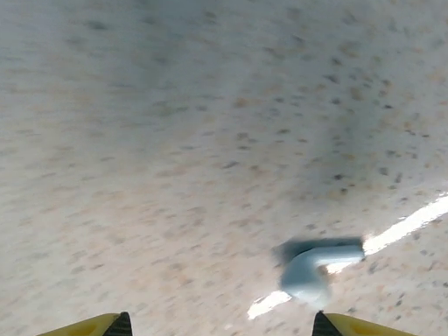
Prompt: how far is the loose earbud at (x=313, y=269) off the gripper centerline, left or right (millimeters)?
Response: right: 36 millimeters

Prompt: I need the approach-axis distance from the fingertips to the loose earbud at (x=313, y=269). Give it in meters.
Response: about 0.039 meters

